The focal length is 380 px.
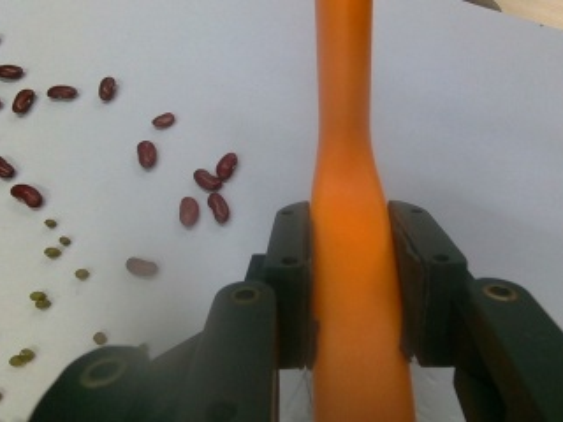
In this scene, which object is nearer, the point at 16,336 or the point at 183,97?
the point at 16,336

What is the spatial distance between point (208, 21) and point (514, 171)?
0.646 feet

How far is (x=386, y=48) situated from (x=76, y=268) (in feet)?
0.649

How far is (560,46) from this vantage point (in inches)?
8.14

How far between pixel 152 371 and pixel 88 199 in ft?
0.494

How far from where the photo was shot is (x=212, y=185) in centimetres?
18.6

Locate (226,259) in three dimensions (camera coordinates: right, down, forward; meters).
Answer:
(-0.024, 0.021, 0.171)

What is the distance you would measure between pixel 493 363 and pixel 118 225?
16.9cm

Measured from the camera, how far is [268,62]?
221 millimetres

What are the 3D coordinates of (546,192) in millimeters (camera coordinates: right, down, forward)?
(125, -9, 169)

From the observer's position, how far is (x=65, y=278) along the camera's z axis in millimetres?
175

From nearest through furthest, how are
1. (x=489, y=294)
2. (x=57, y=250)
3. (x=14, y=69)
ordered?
(x=489, y=294), (x=57, y=250), (x=14, y=69)

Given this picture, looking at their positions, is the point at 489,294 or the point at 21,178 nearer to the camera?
the point at 489,294

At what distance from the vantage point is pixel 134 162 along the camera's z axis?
19.9cm

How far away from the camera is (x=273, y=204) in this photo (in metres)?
0.180

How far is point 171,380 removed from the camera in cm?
6.2

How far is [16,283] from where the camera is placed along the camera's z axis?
176mm

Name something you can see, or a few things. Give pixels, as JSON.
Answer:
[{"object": "orange handle", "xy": [347, 201]}]
